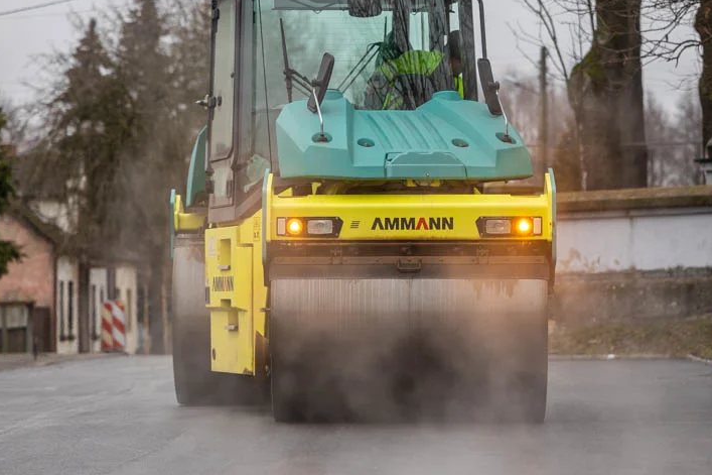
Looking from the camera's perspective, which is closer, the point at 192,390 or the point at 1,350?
the point at 192,390

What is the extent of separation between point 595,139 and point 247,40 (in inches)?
669

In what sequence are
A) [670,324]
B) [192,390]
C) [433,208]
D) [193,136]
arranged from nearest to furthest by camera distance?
[433,208], [192,390], [670,324], [193,136]

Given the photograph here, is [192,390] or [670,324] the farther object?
[670,324]

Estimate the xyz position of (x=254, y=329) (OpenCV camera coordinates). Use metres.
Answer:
(-0.77, 0.70, 12.37)

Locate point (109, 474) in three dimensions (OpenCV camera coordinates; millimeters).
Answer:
(-1440, 1382, 9538)

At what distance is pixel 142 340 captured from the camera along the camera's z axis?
77.0 m

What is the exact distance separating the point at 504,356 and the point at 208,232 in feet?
10.1

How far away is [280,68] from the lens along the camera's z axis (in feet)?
43.4

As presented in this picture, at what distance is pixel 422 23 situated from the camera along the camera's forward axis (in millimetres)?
13264

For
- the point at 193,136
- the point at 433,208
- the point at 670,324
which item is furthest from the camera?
the point at 193,136

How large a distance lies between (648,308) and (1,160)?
30.8 metres

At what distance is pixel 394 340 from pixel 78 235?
42194 millimetres

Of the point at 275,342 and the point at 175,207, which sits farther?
the point at 175,207

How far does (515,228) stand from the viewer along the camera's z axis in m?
11.7

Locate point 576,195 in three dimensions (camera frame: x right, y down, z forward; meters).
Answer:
(3.73, -0.71, 27.31)

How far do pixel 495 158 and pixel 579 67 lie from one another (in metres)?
17.0

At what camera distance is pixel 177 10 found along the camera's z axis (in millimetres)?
52133

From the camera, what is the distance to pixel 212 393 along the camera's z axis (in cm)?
1504

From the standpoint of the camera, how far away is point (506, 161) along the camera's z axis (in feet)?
38.9

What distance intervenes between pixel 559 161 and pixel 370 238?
4973 centimetres

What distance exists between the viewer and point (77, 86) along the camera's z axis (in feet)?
173

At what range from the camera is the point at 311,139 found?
38.6ft
